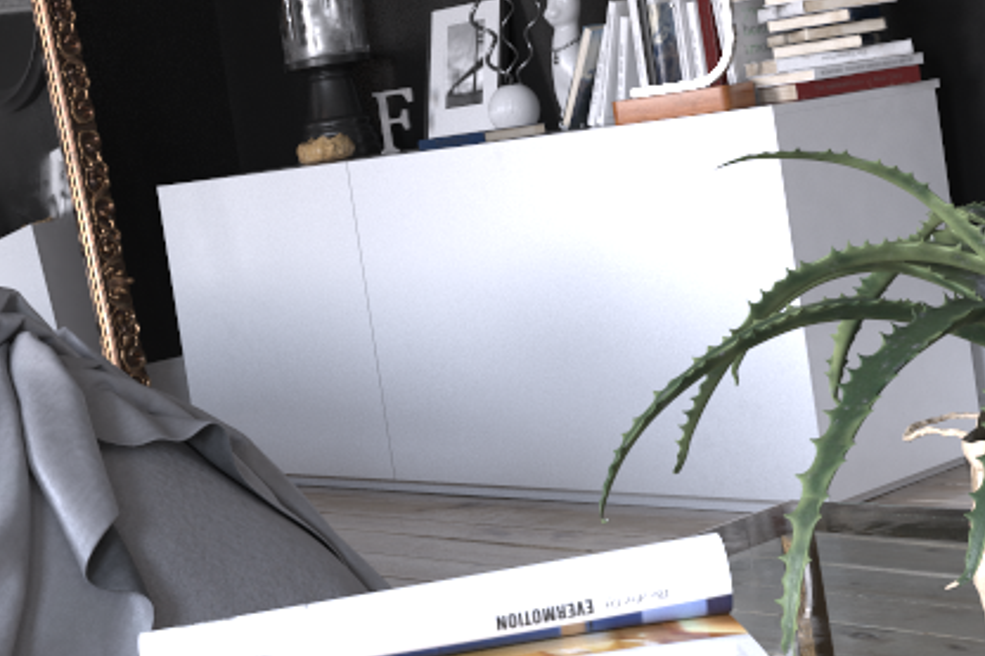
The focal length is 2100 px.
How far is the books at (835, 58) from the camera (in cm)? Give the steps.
Opposite edges: (750, 77), (922, 61)
Physical size ~ 38.8 cm
Size in pixels = sqrt((922 - 750)**2 + (77 - 61)**2) = 173 px
Depth = focal length * physical size / size in pixels = 2100 * 38.8 / 173 = 471.0 cm
